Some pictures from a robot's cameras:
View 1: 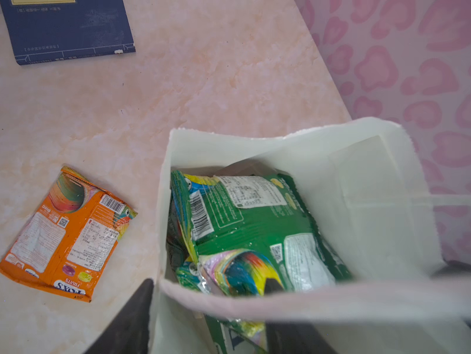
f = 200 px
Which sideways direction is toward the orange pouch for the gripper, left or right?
Left
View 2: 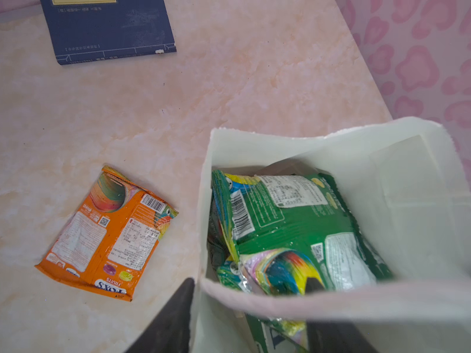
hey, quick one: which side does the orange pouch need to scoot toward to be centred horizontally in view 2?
Right
